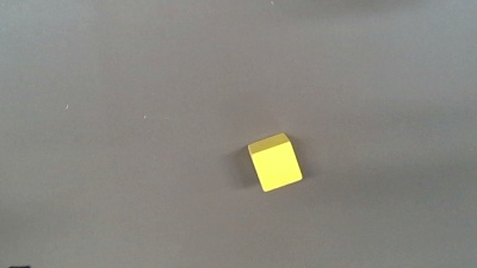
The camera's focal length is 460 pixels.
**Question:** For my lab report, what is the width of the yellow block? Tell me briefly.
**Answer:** The yellow block: about 2.0 inches.

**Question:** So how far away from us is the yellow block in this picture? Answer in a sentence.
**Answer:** It's 21.5 inches away.

